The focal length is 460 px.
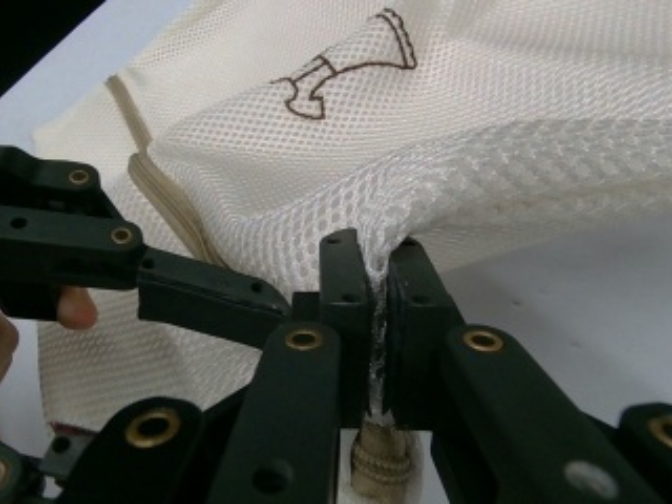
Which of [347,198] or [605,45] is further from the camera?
[605,45]

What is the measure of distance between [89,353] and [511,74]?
0.209 metres

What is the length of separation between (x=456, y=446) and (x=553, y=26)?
210mm

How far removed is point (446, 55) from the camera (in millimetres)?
225

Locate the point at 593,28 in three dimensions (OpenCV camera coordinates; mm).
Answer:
(113, -99, 202)

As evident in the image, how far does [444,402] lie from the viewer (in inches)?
2.93

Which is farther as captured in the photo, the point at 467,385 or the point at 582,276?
the point at 582,276

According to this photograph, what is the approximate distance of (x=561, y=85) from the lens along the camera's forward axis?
19.2cm

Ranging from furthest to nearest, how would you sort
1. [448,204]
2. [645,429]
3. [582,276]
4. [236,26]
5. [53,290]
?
1. [236,26]
2. [582,276]
3. [53,290]
4. [448,204]
5. [645,429]

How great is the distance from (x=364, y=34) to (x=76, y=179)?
168mm

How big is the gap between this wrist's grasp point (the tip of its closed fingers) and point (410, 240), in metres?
0.017

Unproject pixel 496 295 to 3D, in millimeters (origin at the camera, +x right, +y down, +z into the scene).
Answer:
(62, 17, 176)

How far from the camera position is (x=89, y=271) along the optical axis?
111 mm

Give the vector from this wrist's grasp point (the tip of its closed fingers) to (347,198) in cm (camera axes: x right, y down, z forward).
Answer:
(-0.4, -2.0, 0.5)

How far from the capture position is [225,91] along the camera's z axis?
0.284 metres

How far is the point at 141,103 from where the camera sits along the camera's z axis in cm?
31.1

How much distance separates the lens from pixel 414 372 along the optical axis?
3.09 inches

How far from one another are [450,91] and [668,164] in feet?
0.411

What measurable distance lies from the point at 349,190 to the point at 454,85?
0.421 ft

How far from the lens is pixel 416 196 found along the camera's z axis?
0.323ft

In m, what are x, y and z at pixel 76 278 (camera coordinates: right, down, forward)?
(-0.068, 0.007, 0.117)

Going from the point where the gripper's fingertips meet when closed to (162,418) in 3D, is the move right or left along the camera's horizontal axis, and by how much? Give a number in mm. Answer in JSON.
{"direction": "left", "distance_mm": 29}

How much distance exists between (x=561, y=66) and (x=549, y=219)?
11.5cm

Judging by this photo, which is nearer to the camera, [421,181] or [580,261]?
[421,181]

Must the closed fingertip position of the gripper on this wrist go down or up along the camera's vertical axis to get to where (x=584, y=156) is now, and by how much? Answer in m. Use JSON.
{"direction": "up", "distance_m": 0.028}

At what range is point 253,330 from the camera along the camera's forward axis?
0.336ft

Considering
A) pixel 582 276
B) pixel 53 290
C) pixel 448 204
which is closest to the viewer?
pixel 448 204
